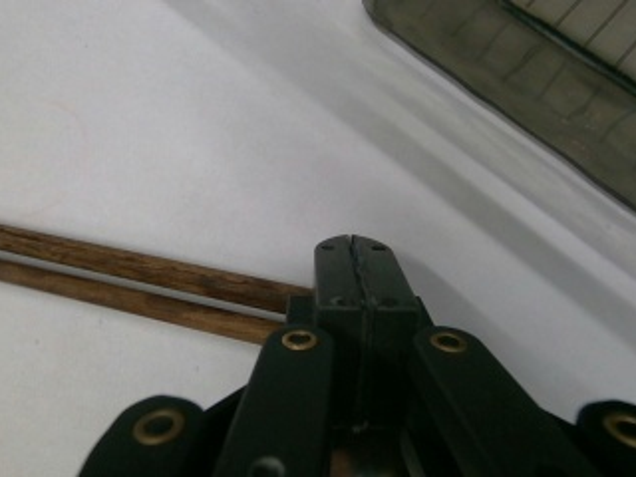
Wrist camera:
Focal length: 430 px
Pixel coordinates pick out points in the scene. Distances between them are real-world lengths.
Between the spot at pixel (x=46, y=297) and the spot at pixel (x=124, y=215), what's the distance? around 0.029 meters
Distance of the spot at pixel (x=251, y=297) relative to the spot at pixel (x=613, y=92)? around 0.098 meters
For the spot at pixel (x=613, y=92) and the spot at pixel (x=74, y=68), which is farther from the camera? the spot at pixel (x=74, y=68)
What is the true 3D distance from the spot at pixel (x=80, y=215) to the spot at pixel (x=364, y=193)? around 0.080 meters
